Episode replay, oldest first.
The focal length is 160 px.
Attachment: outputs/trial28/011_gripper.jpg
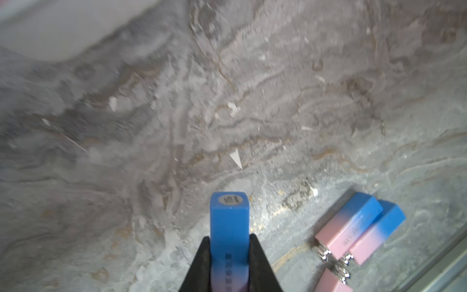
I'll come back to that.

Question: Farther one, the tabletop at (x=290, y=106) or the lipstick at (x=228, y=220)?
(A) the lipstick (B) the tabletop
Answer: B

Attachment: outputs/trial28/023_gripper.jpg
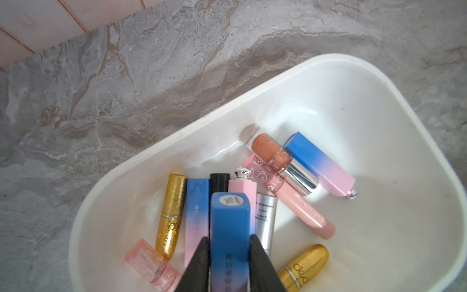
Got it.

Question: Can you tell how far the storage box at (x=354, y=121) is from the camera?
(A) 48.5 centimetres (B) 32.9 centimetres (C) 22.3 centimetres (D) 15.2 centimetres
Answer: D

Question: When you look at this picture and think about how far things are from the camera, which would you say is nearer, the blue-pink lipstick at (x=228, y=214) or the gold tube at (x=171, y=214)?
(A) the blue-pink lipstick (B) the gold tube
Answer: A

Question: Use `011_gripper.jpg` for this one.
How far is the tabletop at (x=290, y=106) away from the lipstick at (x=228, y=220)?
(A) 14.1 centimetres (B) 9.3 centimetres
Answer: A

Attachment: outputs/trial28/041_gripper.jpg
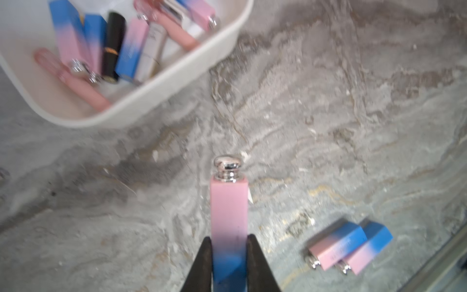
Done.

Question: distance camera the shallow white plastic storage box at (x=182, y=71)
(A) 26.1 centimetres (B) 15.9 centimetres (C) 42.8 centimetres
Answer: B

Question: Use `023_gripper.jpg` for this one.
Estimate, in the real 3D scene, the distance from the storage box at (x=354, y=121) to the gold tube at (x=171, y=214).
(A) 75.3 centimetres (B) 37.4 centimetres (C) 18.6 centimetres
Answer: C

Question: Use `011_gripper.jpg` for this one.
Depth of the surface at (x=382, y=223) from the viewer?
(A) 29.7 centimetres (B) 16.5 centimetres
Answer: B

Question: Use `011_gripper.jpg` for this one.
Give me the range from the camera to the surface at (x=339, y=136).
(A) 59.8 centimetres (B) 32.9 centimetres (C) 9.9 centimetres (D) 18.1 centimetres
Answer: D

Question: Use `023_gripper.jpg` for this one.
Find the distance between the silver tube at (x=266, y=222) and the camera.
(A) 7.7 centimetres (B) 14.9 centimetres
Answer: B

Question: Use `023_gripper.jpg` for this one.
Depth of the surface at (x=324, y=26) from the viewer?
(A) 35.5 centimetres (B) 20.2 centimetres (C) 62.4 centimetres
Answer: B

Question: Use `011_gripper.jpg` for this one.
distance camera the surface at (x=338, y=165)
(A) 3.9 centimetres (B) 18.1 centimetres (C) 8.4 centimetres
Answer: B

